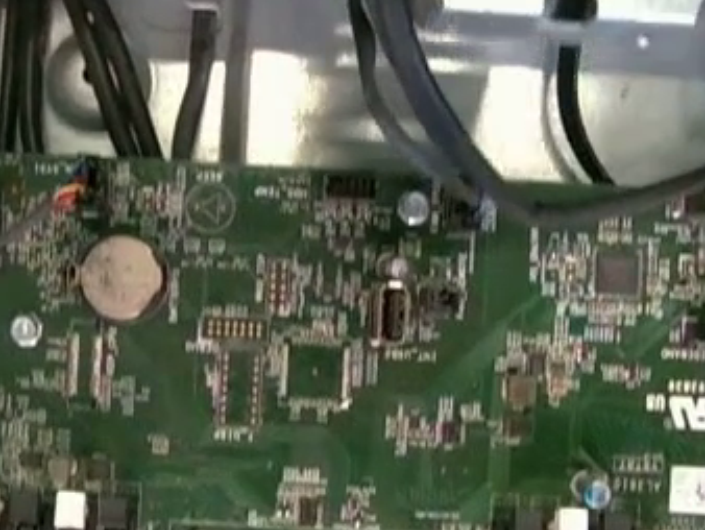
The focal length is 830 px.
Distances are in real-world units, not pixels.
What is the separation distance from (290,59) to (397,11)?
0.086 m

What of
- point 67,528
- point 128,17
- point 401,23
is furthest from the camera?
point 128,17

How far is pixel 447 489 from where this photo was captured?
0.206m

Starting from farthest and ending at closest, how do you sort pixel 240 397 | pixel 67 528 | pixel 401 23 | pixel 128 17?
pixel 128 17, pixel 240 397, pixel 67 528, pixel 401 23

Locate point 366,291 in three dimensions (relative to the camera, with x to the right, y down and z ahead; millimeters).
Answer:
(3, 7, 208)

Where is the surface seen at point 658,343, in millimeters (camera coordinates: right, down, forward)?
(75, 20, 215)

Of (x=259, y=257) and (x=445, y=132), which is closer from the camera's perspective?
(x=445, y=132)

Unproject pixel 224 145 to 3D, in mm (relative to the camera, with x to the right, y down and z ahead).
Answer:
(-34, -32, 221)

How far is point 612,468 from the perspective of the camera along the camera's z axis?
0.211 meters

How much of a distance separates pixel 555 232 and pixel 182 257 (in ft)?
0.306

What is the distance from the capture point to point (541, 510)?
192 millimetres

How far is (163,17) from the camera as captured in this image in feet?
0.735

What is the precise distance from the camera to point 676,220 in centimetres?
21.8

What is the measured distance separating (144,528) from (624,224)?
14.1 cm

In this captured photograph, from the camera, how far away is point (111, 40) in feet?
0.698

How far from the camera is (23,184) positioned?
20.0 cm

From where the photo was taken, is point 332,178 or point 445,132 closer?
point 445,132

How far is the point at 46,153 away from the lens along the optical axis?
0.713 feet

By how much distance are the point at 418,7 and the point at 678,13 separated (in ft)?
0.129

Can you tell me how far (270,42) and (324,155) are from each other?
3.4cm

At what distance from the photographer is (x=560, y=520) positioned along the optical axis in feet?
0.623

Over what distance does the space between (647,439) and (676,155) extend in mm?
76

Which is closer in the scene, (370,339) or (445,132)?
(445,132)
